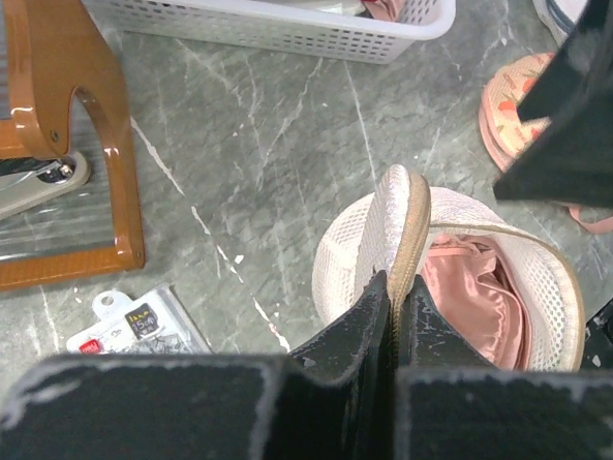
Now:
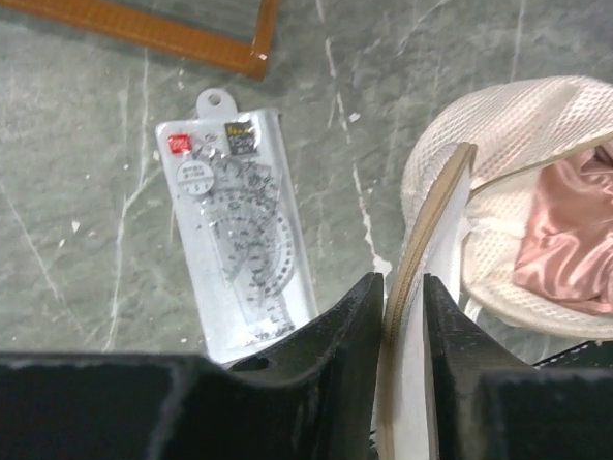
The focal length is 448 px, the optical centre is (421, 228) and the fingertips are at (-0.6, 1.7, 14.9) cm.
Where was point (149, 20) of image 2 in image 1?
[28, 264]
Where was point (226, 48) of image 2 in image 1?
[101, 256]
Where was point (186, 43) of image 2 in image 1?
[64, 269]
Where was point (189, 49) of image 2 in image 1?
[68, 272]
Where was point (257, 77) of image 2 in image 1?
[135, 267]
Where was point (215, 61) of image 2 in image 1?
[93, 271]
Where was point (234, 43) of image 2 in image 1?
[106, 249]
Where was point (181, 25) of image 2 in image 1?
[57, 256]
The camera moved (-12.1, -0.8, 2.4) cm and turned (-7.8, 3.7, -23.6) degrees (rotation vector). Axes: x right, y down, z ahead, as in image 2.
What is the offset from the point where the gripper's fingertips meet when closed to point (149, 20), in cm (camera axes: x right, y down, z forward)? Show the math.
Match in image 1: (28, 264)
Lens distortion: small
Corrected for the turn = (28, 264) rotated by (7.8, -3.7, 23.6) degrees = (-3, 24)
Shift in x = -3 - 149 = -152 px
Pixels from centre = -3 - 421 = -424 px
Depth = (focal length * move right - pixels from centre * move ahead) / shift = (448 * (-12.1) - (-424) * 2.4) / (-152) = (-5420.8 - (-1017.6)) / (-152) = -4403.2 / (-152) = 29.0 cm
Right of the camera ~ -17.9 cm
Down from the camera ~ -13.6 cm
From the fingertips = (right, down, depth) - fingertips = (-17.9, -13.6, 29.0) - (-0.6, 1.7, 14.9) = (-17.3, -15.3, 14.1) cm
Between the fingers? no
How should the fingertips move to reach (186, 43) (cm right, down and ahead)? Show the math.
Match in image 1: (64, 269)
Lens distortion: small
Corrected for the turn = (64, 269) rotated by (7.8, -3.7, 23.6) degrees = (34, 46)
Shift in x = 34 - 186 = -152 px
Pixels from centre = 34 - 421 = -387 px
Depth = (focal length * move right - pixels from centre * move ahead) / shift = (448 * (-12.1) - (-387) * 2.4) / (-152) = (-5420.8 - (-928.8)) / (-152) = -4492 / (-152) = 29.6 cm
Right of the camera ~ -15.8 cm
Down from the camera ~ -12.3 cm
From the fingertips = (right, down, depth) - fingertips = (-15.8, -12.3, 29.6) - (-0.6, 1.7, 14.9) = (-15.2, -14.0, 14.7) cm
Between the fingers? no
